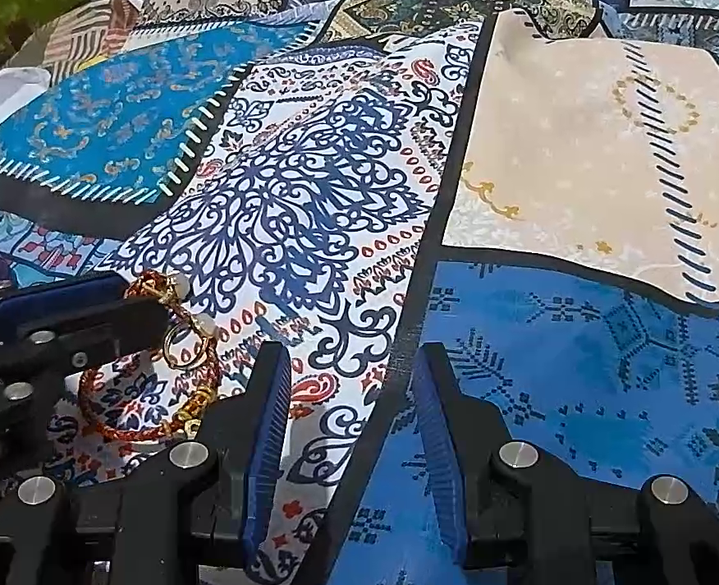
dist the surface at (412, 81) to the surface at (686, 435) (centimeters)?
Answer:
It comes to 18.7cm.
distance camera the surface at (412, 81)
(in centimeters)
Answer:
The camera is 22.2cm from the surface at (412, 81).
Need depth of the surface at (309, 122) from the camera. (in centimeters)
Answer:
Its depth is about 21.4cm.
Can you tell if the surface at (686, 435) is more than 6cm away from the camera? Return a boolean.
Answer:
True
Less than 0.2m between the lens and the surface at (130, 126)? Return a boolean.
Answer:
False
